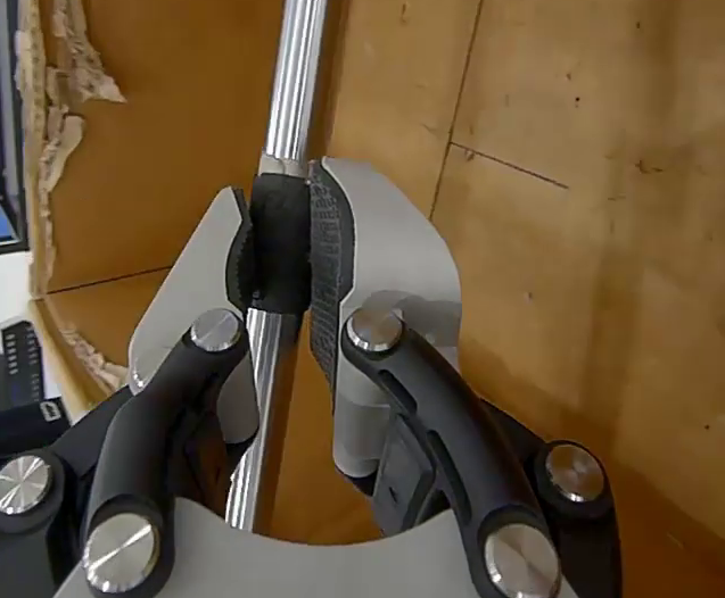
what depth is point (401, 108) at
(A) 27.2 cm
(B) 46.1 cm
A
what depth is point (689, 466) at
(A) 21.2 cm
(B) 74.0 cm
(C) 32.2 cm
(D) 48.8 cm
A
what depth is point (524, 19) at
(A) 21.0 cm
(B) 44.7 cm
A
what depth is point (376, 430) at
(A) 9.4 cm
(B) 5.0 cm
A
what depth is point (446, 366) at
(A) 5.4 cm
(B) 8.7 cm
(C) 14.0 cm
B
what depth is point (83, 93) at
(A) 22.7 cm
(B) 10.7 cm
A
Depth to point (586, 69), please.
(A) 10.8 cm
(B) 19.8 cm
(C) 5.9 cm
B
